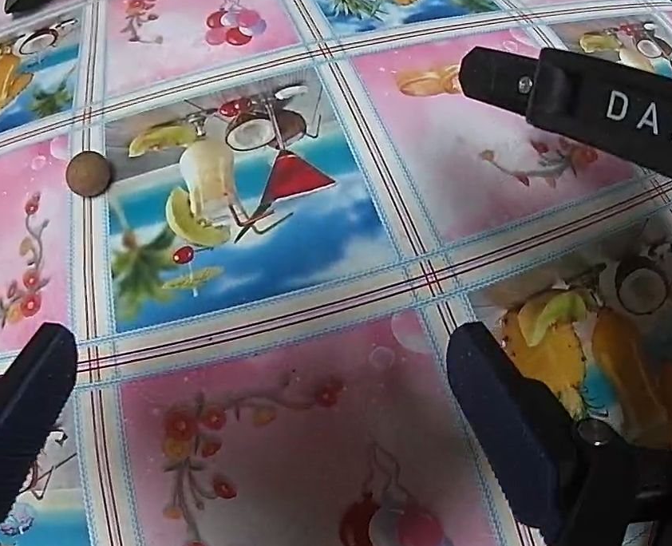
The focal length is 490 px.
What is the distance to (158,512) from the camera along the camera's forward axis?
0.522 ft

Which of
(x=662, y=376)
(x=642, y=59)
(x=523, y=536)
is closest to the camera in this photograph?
(x=523, y=536)

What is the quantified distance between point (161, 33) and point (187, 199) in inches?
5.64

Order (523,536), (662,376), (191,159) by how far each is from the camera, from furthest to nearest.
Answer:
(191,159) → (662,376) → (523,536)

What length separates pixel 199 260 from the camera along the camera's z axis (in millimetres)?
207

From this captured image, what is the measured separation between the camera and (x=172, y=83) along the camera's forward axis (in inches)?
10.07

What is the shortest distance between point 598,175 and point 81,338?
0.852 ft

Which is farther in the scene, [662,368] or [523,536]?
[662,368]

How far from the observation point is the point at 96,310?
0.640 feet

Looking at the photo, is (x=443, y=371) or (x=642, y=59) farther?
(x=642, y=59)

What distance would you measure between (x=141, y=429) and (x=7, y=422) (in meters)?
0.108

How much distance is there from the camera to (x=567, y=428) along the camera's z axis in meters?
0.080

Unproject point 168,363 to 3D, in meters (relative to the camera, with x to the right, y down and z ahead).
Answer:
(-0.065, 0.038, 0.186)

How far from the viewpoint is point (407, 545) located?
0.511 feet

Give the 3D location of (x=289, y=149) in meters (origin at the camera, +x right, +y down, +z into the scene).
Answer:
(-0.022, -0.060, 0.234)

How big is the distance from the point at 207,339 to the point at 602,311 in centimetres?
16.9

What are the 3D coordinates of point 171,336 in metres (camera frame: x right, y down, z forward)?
(-0.066, 0.027, 0.191)

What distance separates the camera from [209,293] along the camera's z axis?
20.0 cm

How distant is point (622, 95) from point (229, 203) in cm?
17.5

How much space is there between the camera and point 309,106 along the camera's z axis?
24.5 cm

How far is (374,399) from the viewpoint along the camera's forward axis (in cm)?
18.1

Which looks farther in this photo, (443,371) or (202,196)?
(202,196)

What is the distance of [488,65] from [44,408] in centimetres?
15.9
